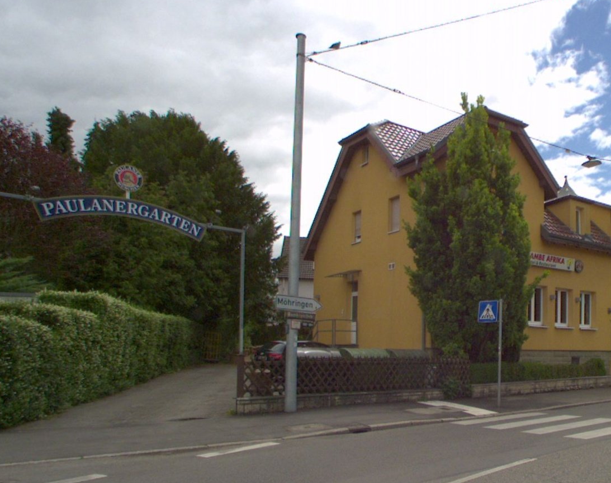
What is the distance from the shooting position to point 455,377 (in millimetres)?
15253

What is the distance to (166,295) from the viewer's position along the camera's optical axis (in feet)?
80.5

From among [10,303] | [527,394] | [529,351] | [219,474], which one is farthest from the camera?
[529,351]

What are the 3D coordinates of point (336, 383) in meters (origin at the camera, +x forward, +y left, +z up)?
(13.41, -0.80, -3.46)

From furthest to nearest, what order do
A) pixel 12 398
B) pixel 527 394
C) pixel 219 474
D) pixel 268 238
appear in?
pixel 268 238
pixel 527 394
pixel 12 398
pixel 219 474

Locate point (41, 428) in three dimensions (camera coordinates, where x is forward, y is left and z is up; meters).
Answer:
(10.88, 4.68, -3.43)

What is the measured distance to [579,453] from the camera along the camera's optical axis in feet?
24.1

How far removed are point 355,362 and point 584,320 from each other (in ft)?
42.7

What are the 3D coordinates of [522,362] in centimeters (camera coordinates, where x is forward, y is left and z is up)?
(1781, -769, -407)

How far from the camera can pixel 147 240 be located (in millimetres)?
23622

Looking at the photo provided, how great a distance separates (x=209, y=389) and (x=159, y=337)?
5.60 m

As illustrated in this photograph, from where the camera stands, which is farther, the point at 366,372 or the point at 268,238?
the point at 268,238

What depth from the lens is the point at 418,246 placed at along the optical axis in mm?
16815

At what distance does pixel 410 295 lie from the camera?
19.1 m

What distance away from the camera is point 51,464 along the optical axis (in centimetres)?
815

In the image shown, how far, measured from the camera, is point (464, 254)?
15.5m

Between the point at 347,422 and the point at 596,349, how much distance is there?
15.3 metres

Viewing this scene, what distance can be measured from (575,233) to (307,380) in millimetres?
14077

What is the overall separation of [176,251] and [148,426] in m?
15.0

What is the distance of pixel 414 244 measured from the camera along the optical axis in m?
17.3

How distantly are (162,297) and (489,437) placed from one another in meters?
17.8

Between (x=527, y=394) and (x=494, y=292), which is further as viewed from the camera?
(x=527, y=394)

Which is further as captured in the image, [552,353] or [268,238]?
[268,238]
